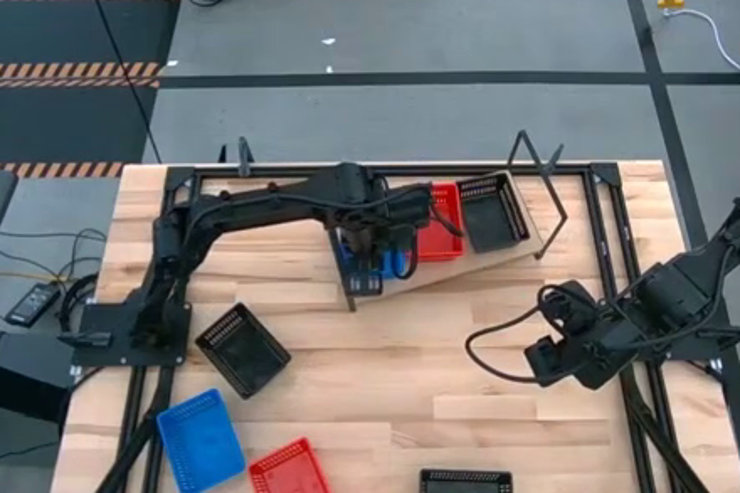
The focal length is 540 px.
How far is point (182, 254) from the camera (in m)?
0.692
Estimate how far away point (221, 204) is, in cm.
68.3
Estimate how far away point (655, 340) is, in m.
0.601
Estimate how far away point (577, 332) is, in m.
0.712
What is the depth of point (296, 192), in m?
0.692
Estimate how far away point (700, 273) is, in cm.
59.8
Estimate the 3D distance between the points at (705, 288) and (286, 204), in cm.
49.9
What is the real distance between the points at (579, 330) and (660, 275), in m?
0.149
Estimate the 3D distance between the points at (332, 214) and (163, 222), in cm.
23.5
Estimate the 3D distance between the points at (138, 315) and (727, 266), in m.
0.845
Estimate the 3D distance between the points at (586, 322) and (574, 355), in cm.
8.9
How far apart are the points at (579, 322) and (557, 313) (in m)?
0.029
